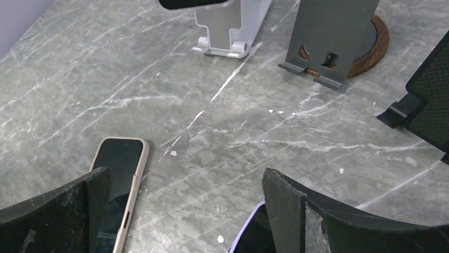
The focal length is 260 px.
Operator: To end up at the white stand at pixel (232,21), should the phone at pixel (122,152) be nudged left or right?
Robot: right
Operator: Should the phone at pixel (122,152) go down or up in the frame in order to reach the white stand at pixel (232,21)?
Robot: up
